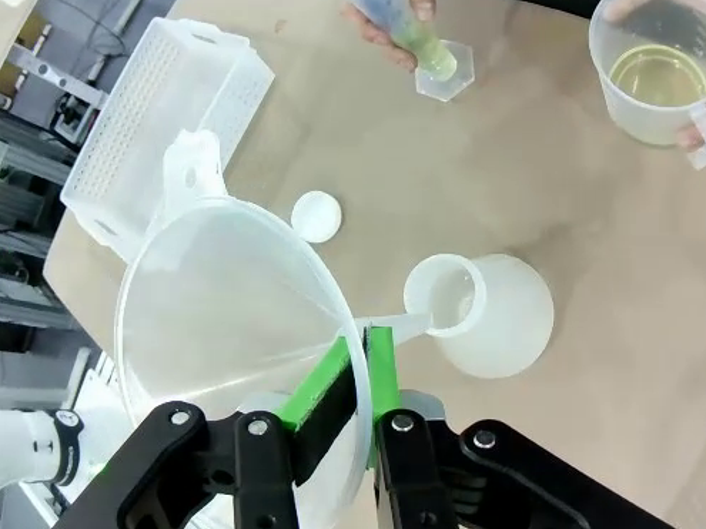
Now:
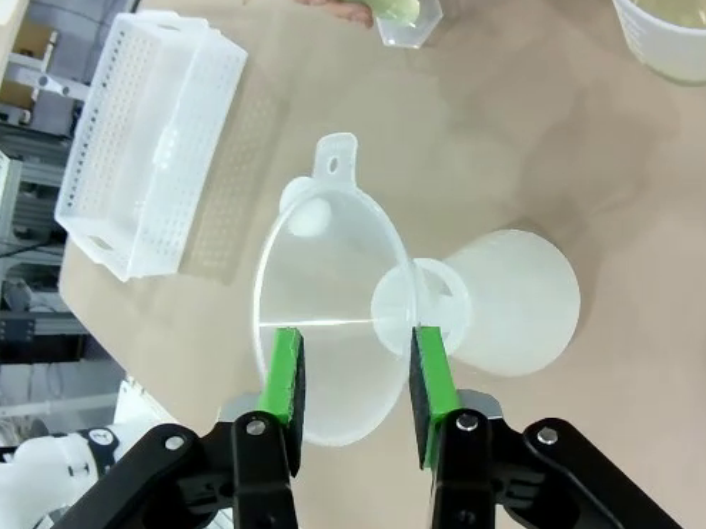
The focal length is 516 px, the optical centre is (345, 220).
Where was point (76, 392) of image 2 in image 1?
[17, 383]
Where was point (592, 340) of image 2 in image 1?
[559, 352]
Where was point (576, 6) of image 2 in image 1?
[574, 76]
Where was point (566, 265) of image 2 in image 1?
[544, 287]
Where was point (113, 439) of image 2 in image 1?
[78, 422]
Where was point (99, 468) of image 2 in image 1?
[62, 448]
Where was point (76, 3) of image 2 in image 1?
out of view
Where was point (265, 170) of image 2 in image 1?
[279, 181]
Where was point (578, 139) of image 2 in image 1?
[562, 185]
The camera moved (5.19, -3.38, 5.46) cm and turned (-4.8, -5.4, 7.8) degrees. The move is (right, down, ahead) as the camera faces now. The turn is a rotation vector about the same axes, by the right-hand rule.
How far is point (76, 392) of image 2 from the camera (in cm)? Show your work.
In image 1: (17, 383)
Lens distortion: too large to triangulate
Depth ≈ 231.0 cm
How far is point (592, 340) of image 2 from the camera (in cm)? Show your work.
In image 1: (559, 352)
Lens distortion: too large to triangulate
Depth ≈ 32.8 cm
